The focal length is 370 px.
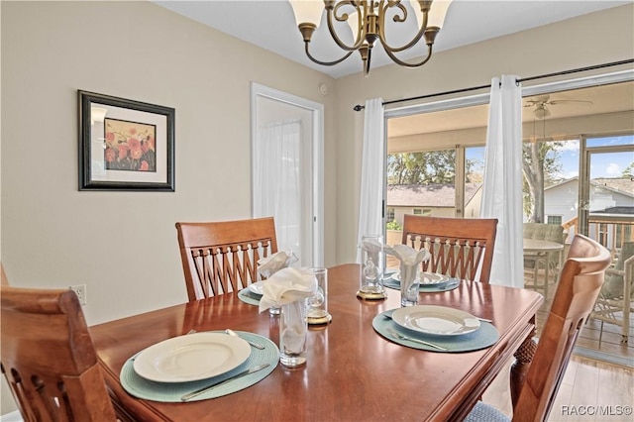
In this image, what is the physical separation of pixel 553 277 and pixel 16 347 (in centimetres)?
324

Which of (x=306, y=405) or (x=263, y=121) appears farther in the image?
(x=263, y=121)

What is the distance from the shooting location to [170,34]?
8.15ft

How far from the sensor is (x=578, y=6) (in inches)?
94.7

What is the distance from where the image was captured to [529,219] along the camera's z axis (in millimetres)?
2885

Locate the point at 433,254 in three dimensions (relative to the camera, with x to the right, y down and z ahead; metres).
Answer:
(0.63, 0.23, 2.01)

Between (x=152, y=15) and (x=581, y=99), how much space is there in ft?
9.81

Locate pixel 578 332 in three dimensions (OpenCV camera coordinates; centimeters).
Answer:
(57, 27, 81)

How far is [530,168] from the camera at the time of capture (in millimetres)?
2859

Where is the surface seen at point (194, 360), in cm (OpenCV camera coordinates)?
(-29, 35, 86)

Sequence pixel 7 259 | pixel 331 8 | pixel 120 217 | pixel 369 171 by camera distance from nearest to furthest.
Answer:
pixel 331 8
pixel 7 259
pixel 120 217
pixel 369 171

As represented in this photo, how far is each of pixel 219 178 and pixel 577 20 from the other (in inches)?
108

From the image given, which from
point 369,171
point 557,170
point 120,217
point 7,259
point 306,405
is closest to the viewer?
point 306,405

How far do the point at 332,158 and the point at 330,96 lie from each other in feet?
2.11

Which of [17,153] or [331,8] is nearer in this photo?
[331,8]

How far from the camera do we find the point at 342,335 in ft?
3.46

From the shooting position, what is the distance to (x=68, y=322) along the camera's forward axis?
48 centimetres

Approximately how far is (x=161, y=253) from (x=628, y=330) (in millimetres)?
3256

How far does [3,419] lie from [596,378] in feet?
10.9

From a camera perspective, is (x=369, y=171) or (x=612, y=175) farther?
(x=369, y=171)

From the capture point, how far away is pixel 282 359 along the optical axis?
0.87m

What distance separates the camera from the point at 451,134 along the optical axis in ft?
10.8

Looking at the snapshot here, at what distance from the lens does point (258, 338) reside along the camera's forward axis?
1.01m
